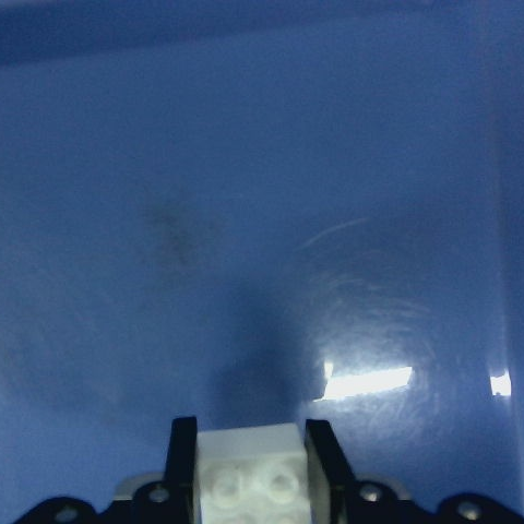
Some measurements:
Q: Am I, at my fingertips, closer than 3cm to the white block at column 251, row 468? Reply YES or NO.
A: YES
